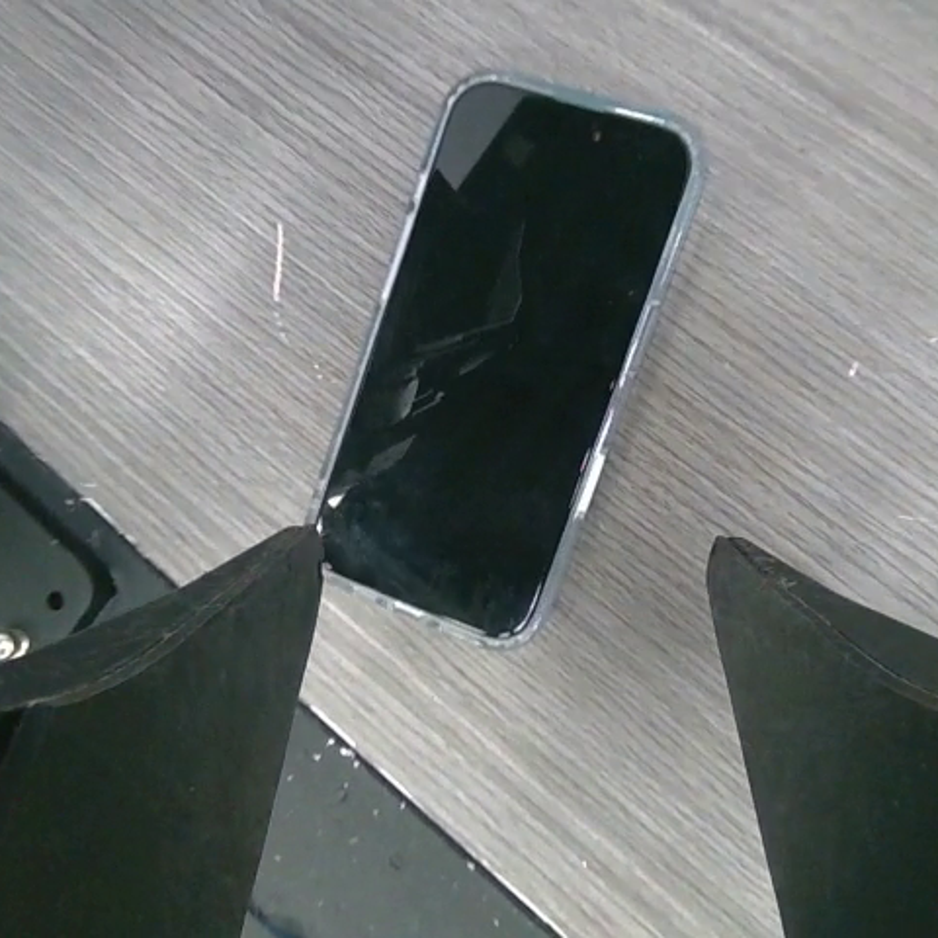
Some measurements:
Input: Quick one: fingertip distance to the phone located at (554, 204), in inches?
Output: 4.3in
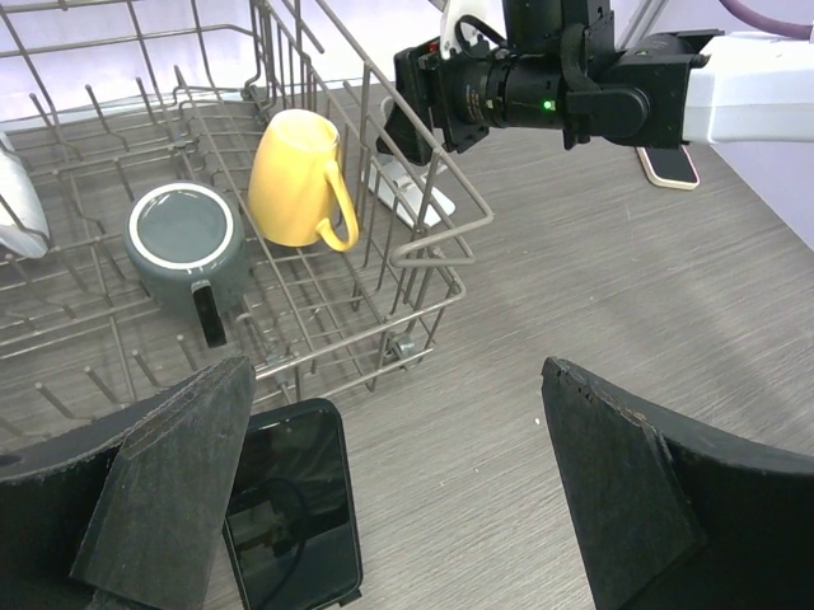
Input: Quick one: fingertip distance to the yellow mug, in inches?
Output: 12.1in
